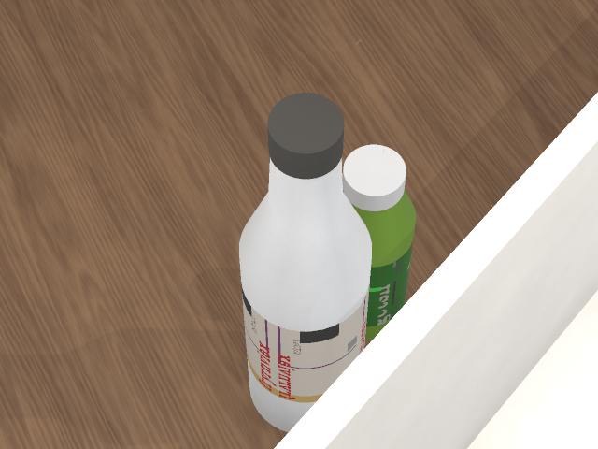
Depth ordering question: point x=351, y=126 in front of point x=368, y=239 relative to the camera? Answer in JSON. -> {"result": false}
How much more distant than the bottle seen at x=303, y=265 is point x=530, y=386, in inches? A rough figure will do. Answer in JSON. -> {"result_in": 6}
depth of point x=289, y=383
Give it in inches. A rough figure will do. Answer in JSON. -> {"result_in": 25}
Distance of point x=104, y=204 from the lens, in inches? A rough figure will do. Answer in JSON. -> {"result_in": 30}
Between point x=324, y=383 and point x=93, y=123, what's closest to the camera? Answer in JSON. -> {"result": "point x=324, y=383"}
